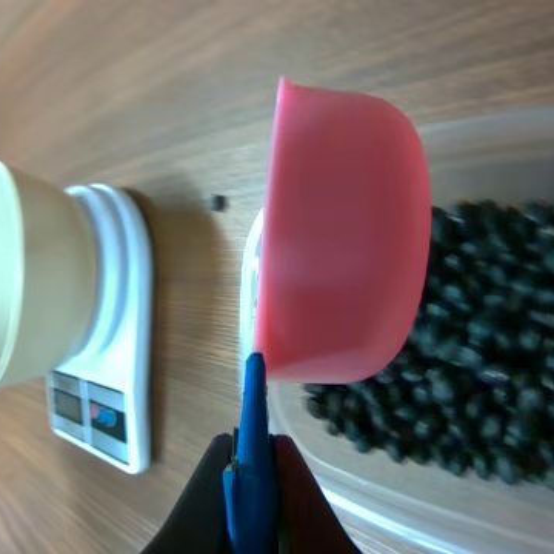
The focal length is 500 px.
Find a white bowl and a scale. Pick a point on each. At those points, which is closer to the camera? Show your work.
White bowl: pixel (22, 248), depth ≈ 29.8 cm
Scale: pixel (97, 383), depth ≈ 39.2 cm
Comparison: 29.8 < 39.2
Answer: white bowl
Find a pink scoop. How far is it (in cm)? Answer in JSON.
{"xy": [347, 208], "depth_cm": 10.6}
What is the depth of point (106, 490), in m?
0.42
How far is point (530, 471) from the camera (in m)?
0.15
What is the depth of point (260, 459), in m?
0.07
